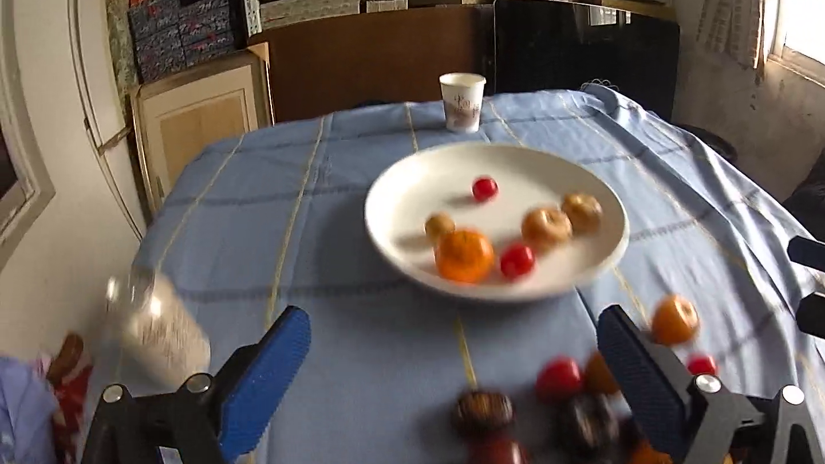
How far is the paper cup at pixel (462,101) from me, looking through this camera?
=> Roughly 52.4 cm from the viewpoint.
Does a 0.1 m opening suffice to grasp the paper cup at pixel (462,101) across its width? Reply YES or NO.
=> YES
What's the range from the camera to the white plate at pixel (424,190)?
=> Around 39.8 cm.
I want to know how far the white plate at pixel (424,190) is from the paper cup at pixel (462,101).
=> About 19.8 cm apart.
